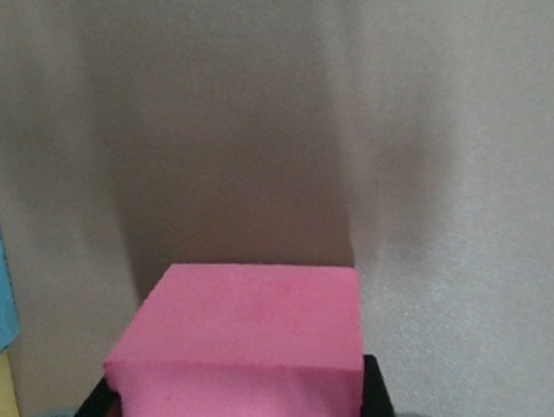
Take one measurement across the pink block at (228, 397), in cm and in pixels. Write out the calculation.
Actual size ≈ 5.4 cm
Edges: (122, 397), (359, 397)
Apparent size = 359 − 122 = 237 px
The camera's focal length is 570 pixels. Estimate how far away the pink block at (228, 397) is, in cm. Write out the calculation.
Depth = focal length × actual size ÷ apparent size = 570 × 5.4 ÷ 237 = 13.0 cm
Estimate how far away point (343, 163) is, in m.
0.172
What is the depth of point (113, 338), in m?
0.195
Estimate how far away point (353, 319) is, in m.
0.146
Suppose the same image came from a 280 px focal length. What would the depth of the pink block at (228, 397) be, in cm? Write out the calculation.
Depth = focal length × actual size ÷ apparent size = 280 × 5.4 ÷ 237 = 6.4 cm
